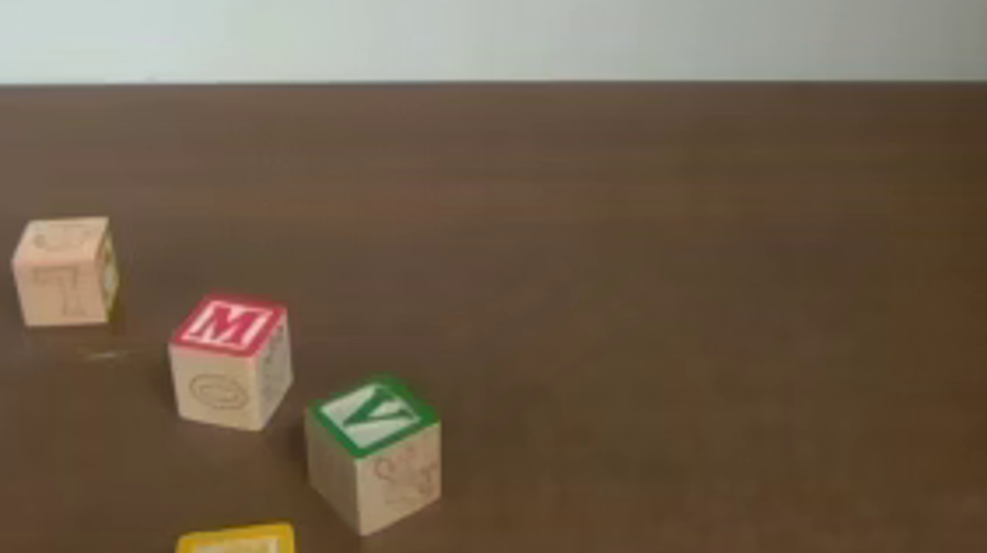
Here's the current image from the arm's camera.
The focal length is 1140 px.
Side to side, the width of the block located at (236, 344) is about 3.8 cm.
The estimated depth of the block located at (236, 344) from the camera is 36.8 cm.
